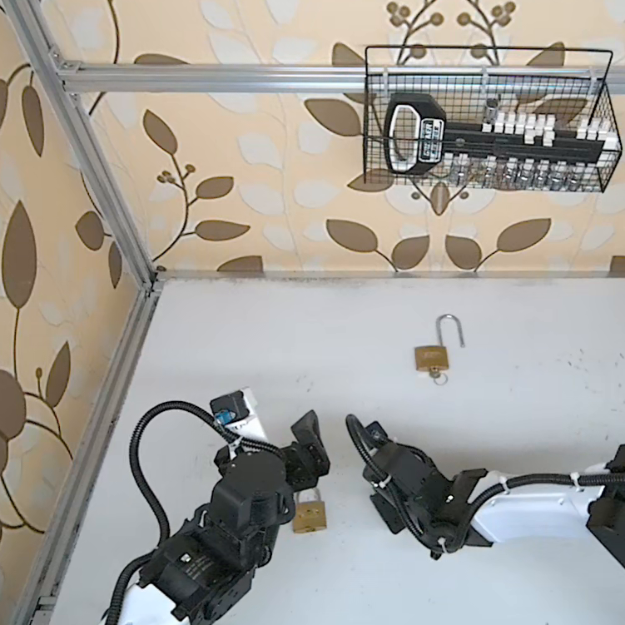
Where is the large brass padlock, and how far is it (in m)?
(428, 355), 1.084 m
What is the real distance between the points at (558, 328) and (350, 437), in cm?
56.8
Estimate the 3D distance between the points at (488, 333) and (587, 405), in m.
0.217
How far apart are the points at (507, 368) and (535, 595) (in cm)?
38.7
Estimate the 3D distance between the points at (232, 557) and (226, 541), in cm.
1.8
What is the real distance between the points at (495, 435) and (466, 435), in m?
0.047
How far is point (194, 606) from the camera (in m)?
0.531
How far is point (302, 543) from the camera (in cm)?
89.4
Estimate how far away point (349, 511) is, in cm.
92.0
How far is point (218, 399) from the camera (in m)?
0.674
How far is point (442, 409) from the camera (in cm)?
104.4
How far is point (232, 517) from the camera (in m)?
0.568
